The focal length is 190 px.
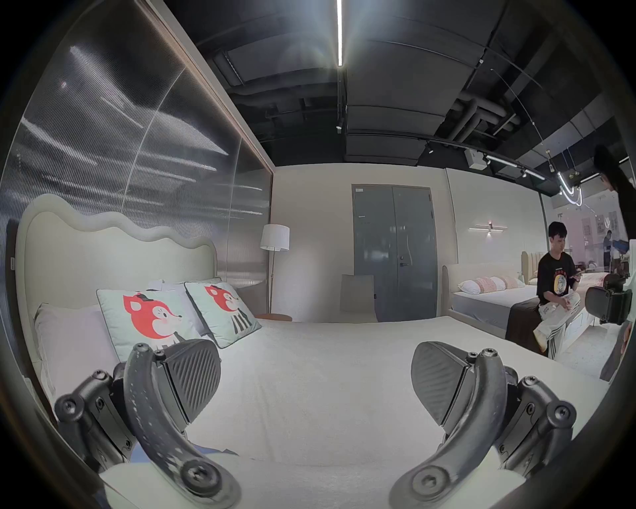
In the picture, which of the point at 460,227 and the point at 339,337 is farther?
the point at 460,227

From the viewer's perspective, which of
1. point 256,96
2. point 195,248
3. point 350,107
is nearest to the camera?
point 195,248

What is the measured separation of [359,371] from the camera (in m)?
0.622

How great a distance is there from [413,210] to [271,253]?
2.485 m

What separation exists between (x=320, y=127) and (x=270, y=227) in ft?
8.020

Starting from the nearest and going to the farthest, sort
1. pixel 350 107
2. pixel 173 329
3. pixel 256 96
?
1. pixel 173 329
2. pixel 350 107
3. pixel 256 96

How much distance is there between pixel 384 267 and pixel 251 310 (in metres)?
2.052

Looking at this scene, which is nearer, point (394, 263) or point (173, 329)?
point (173, 329)

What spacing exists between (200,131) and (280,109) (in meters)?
2.190

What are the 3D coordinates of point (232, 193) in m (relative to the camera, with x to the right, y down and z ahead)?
(-0.960, -0.684, 1.898)

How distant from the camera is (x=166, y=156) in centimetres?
90.8

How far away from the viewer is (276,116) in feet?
9.379

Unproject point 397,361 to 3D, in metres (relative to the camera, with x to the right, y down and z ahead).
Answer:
(0.338, 0.457, 0.675)

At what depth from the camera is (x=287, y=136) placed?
3274 mm

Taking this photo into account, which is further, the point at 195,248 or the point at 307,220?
the point at 307,220

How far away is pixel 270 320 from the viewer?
1357 mm

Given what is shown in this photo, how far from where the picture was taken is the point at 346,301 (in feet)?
6.603

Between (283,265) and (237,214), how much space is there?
1230 mm

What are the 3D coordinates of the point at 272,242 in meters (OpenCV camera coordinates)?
(-0.551, -0.146, 2.215)

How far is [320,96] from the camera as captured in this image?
2.218 m

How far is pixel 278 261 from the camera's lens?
9.874ft

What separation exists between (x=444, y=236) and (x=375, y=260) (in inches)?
52.94

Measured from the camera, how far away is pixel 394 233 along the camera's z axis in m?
2.877
